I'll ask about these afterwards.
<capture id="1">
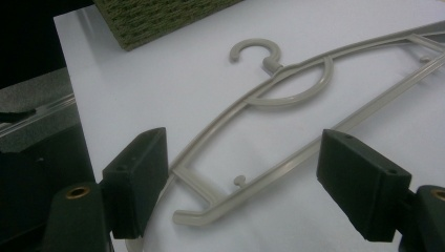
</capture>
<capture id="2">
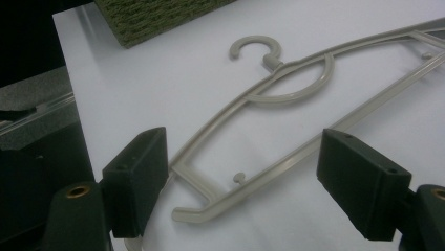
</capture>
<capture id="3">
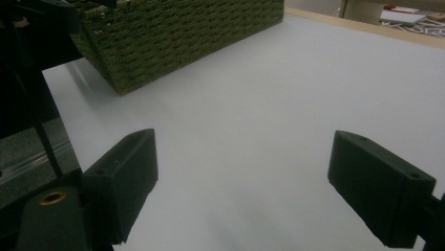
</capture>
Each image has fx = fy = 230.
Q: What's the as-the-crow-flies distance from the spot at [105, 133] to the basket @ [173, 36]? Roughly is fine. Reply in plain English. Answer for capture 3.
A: They're about 7 inches apart.
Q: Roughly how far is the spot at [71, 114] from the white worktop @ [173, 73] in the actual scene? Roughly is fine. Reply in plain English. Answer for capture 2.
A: Around 45 inches.
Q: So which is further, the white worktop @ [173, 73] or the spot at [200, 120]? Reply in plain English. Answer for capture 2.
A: The white worktop @ [173, 73] is the more distant one.
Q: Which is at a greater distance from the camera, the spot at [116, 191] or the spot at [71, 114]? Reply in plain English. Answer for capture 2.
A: It would be the spot at [71, 114].
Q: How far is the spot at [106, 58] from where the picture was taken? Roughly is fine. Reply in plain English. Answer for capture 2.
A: Somewhere near 13 inches.
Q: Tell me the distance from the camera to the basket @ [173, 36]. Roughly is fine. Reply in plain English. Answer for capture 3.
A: 14 inches from the camera.
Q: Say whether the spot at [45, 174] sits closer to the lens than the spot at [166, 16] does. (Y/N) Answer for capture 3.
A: N
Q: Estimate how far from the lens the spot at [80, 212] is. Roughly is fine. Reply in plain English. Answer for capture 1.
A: It's about 2 inches away.
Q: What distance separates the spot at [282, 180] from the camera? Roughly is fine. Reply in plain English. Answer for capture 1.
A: Estimated at 8 inches.
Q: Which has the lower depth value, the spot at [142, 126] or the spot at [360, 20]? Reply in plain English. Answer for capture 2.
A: That's the spot at [142, 126].
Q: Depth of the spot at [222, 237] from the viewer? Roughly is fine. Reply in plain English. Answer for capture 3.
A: 7 inches.
